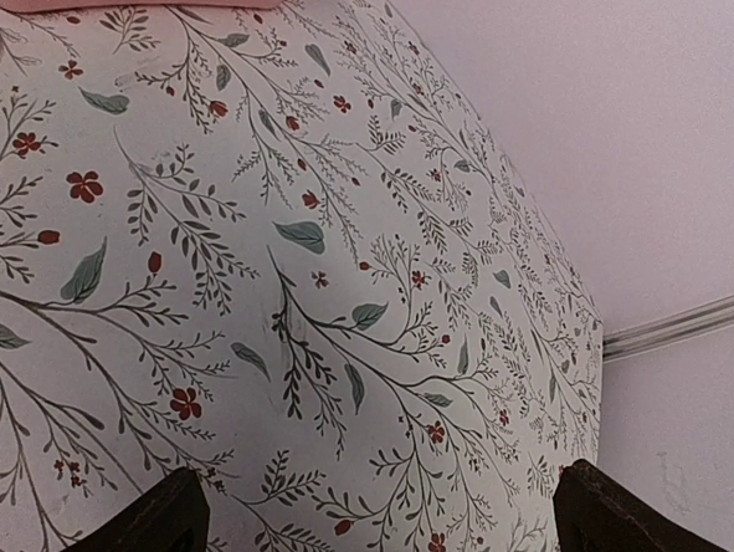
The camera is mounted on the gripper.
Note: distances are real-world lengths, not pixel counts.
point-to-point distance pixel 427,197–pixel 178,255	0.218 metres
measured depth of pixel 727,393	0.414 metres
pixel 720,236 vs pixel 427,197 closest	pixel 427,197
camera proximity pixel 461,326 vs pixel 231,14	pixel 231,14
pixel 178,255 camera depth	0.180 metres
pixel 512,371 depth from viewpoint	0.349 metres
